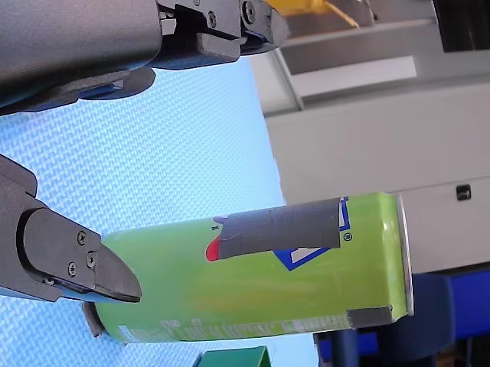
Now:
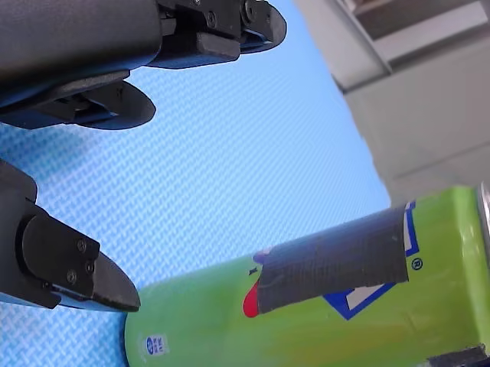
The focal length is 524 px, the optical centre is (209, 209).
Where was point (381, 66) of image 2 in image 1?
[294, 100]
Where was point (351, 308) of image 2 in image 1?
[293, 262]
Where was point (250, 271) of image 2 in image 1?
[212, 228]
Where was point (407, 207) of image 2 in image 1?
[342, 199]
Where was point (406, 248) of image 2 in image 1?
[340, 225]
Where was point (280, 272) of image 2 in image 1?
[238, 230]
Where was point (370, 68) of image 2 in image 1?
[285, 100]
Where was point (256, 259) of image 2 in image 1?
[217, 220]
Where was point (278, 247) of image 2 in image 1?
[234, 214]
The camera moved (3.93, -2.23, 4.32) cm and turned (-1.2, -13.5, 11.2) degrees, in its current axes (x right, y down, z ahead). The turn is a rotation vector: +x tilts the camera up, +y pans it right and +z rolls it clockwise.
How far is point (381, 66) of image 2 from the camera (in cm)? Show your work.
Same point in image 1: (294, 100)
Lens distortion: too large to triangulate
Estimated depth: about 225.6 cm
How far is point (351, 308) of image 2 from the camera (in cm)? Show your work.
Same point in image 1: (293, 262)
Lens distortion: too large to triangulate
Estimated depth: about 13.7 cm
